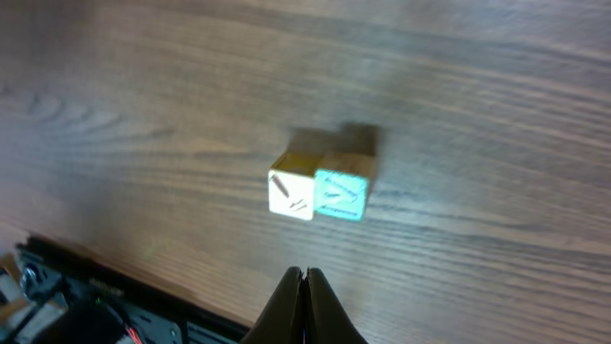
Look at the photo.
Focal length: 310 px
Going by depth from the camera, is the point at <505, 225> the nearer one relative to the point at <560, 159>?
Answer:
no
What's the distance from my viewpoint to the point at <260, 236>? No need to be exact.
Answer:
~257 mm
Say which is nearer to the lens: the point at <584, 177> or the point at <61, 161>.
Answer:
the point at <584, 177>
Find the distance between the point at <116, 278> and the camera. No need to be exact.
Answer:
~359 mm
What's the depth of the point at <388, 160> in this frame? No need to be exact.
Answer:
~189 mm
